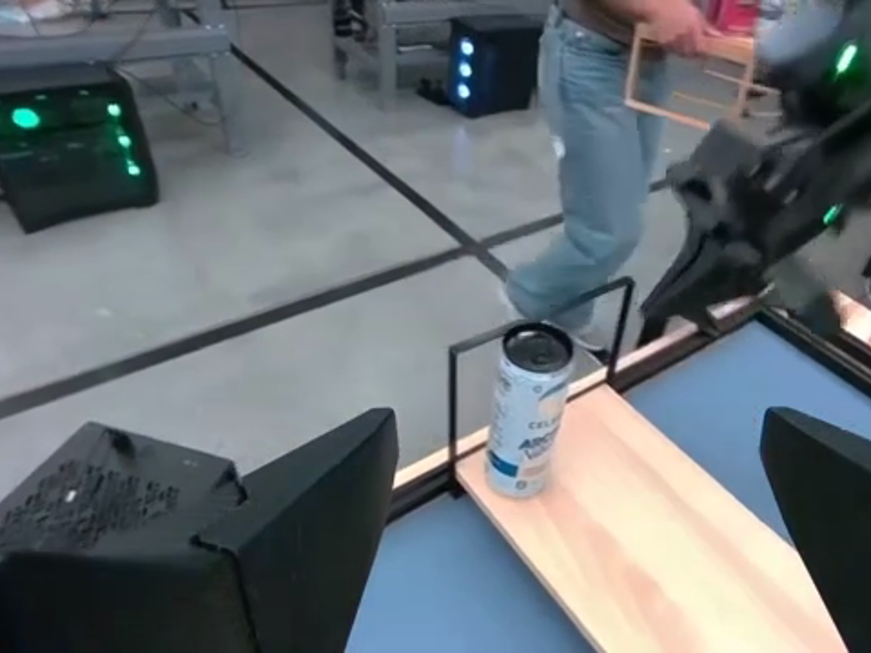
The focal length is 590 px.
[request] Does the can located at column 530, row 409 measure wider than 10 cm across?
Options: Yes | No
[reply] No
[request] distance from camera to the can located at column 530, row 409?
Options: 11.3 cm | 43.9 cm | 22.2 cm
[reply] 43.9 cm
